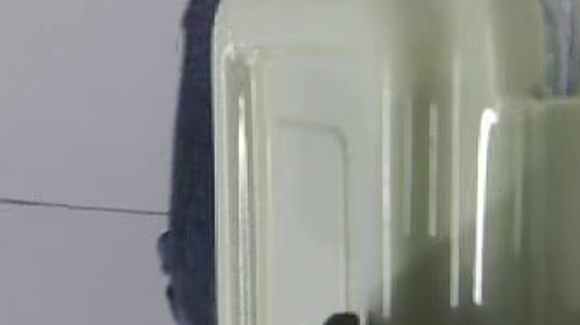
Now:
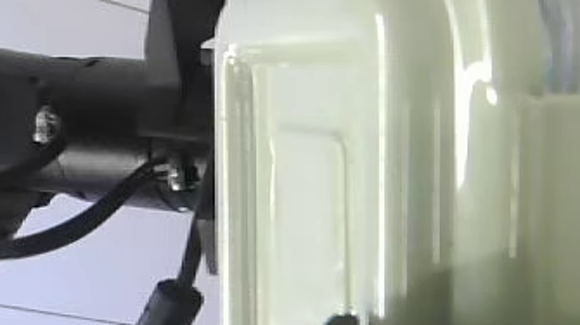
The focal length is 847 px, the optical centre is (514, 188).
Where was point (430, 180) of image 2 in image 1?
moved
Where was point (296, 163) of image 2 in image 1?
moved
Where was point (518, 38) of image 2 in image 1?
moved
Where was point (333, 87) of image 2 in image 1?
moved
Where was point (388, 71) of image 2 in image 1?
moved
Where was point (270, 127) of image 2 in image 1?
moved
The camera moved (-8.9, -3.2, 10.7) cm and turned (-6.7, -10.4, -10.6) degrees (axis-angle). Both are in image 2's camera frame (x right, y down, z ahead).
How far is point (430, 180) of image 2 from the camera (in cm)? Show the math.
Match in image 1: it moved, so can't triangulate
Depth: about 9.8 cm
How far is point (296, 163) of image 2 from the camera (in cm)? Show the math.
Match in image 1: it moved, so can't triangulate
Depth: about 12.8 cm
